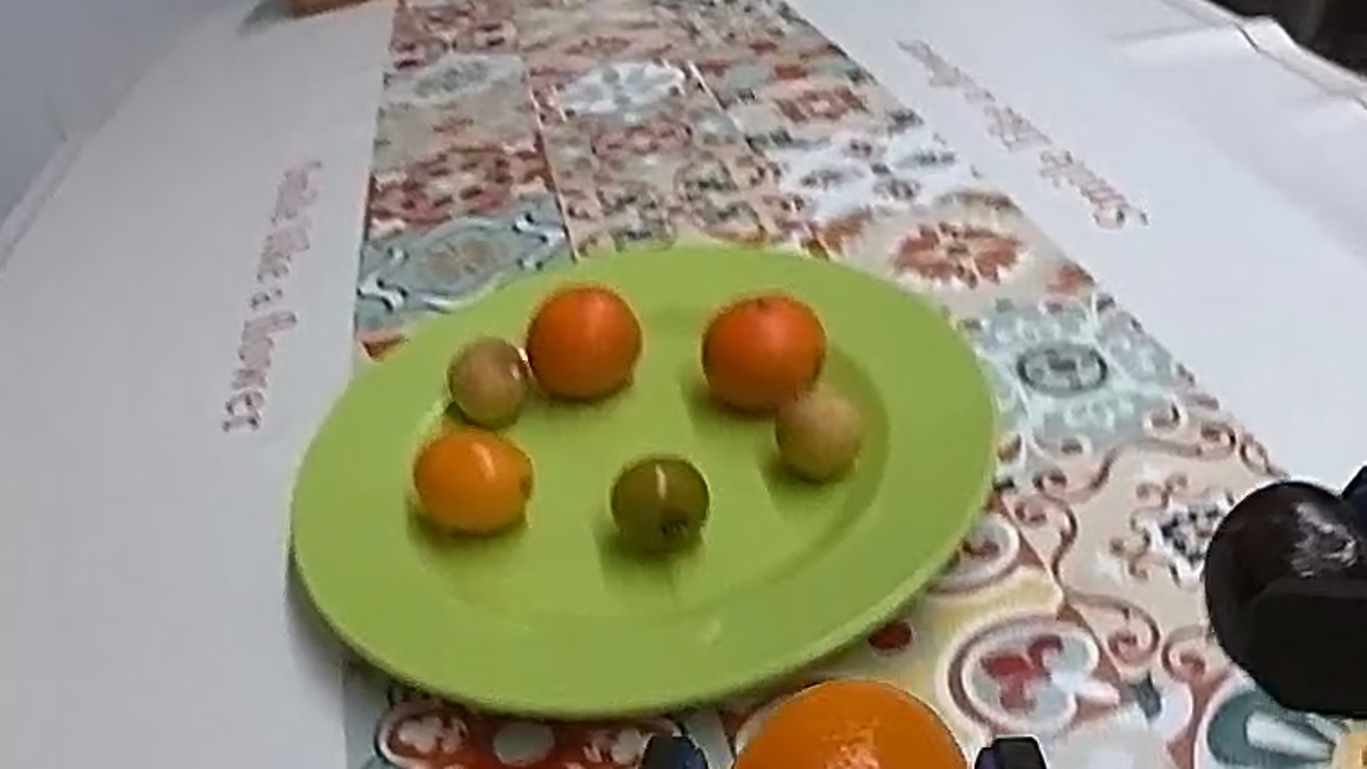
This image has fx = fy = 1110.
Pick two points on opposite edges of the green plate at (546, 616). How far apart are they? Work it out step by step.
Actual size ≈ 21.3 cm
Edge pixels: (293, 552), (992, 412)
Size in pixels = √((992 - 293)² + (552 - 412)²) = 713 px
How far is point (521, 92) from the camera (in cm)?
63.7
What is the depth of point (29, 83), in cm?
144.0
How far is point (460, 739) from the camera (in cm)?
27.2
